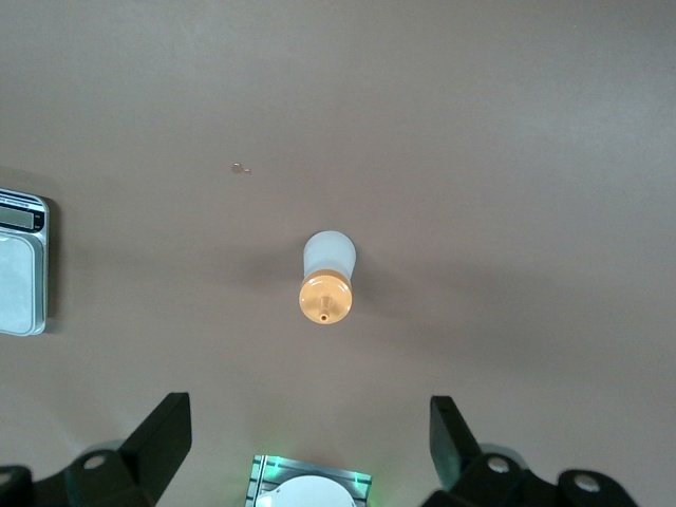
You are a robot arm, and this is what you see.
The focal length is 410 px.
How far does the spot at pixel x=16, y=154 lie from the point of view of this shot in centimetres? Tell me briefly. Maybe 53.2 centimeters.
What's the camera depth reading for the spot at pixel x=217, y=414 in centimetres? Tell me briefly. Around 63.9 centimeters.
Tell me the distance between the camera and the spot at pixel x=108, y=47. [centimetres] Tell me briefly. Roughly 49.3 centimeters from the viewpoint.
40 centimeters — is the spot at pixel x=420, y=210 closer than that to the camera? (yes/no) no
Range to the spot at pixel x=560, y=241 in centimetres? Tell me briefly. Estimated at 55.0 centimeters.
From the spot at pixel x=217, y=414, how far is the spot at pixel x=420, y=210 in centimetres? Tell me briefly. ~44.2 centimeters
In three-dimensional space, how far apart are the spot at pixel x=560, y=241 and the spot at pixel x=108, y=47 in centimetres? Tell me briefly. About 62.9 centimeters, straight-line.
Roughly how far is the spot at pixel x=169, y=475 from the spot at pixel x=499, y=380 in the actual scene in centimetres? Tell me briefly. Close to 57.5 centimeters.
